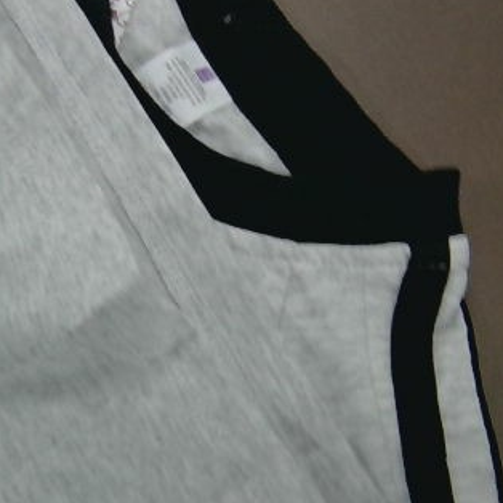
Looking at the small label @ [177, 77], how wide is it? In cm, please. I'd estimate 2.0 cm.
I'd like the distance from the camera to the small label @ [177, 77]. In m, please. The small label @ [177, 77] sits about 0.237 m away.
